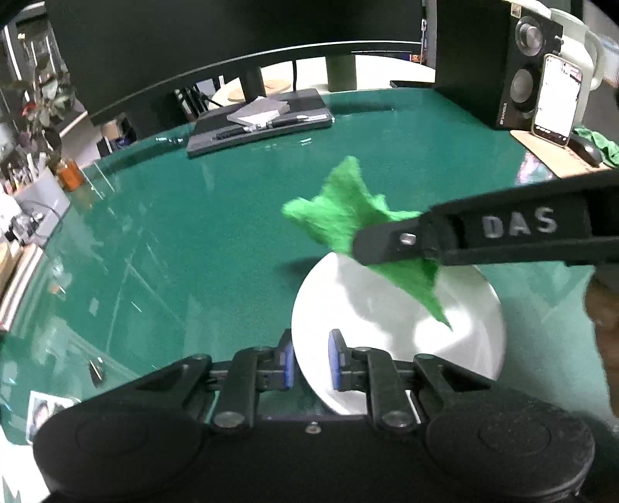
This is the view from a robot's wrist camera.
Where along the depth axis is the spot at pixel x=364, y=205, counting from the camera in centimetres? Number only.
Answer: 15.3
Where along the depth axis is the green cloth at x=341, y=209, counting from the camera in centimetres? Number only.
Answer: 16.6
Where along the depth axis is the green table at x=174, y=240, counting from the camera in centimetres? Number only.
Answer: 28.1
